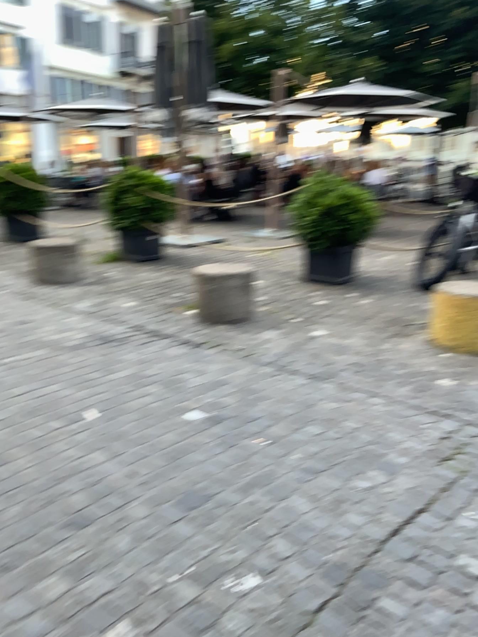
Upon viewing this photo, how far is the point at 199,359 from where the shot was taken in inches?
150

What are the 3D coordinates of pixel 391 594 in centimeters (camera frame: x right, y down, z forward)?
(45, 82, 172)

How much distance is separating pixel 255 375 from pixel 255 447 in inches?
38.7

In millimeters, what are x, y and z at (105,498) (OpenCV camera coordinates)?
(-506, 682, 2179)

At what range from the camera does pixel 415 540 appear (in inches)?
76.8

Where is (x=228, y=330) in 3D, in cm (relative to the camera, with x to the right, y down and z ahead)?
(-8, 9, 441)

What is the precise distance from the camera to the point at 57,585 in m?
1.74

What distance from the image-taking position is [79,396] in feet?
10.2

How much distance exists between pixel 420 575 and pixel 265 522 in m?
0.54

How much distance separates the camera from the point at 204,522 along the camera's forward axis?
2044 mm

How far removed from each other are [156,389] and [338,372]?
114 cm

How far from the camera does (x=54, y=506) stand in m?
2.13

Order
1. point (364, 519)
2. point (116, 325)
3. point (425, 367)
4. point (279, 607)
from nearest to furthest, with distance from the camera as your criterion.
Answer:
point (279, 607) < point (364, 519) < point (425, 367) < point (116, 325)

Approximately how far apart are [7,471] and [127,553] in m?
0.79

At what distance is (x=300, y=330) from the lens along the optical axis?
4305 millimetres

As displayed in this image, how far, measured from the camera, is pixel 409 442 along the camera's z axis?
261 centimetres

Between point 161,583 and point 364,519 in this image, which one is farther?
point 364,519

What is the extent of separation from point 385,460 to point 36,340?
2.62m

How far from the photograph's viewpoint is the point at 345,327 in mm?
4313

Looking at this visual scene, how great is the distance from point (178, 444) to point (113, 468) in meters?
0.32

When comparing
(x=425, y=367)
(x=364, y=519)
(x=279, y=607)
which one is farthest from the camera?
(x=425, y=367)

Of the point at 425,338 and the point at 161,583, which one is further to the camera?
the point at 425,338
